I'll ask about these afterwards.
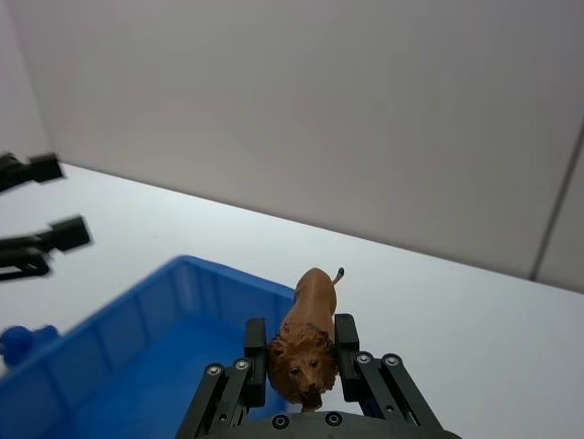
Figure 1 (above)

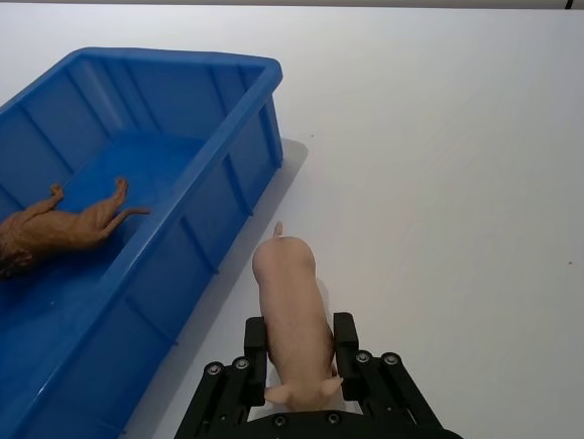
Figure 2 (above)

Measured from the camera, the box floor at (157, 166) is thirty-one centimetres away.
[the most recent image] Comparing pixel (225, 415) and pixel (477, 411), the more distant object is pixel (477, 411).
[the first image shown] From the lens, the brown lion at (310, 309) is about seventeen centimetres away.
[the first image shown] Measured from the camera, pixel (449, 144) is forty-seven centimetres away.
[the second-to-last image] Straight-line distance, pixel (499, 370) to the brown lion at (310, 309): twenty-nine centimetres.
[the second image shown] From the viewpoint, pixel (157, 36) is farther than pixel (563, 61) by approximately fifteen centimetres.
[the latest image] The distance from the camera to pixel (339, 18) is forty-two centimetres.
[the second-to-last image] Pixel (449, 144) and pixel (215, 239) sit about thirty-four centimetres from each other.
